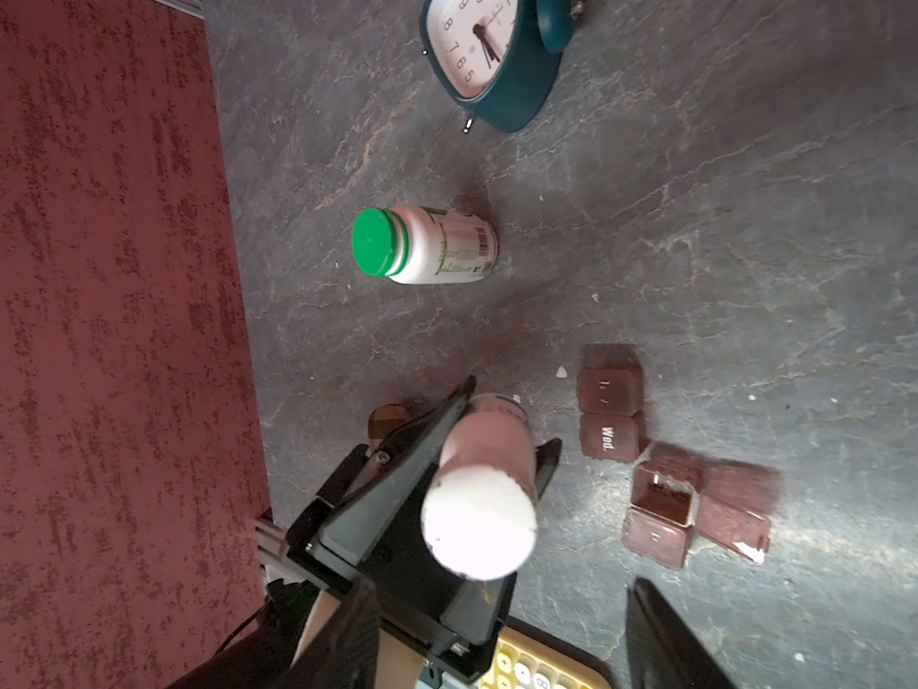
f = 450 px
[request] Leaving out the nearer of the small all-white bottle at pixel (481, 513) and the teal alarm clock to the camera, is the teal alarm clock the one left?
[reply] yes
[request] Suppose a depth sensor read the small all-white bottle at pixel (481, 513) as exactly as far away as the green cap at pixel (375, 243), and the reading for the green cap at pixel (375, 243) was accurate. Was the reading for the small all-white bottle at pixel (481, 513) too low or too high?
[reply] too high
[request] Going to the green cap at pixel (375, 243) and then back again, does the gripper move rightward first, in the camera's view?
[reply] no
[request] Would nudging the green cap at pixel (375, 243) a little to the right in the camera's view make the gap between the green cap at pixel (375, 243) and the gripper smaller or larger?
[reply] smaller
